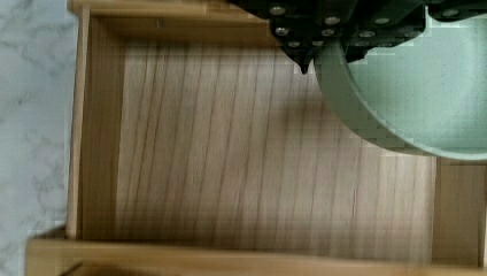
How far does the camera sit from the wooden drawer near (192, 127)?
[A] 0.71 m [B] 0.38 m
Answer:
[B]
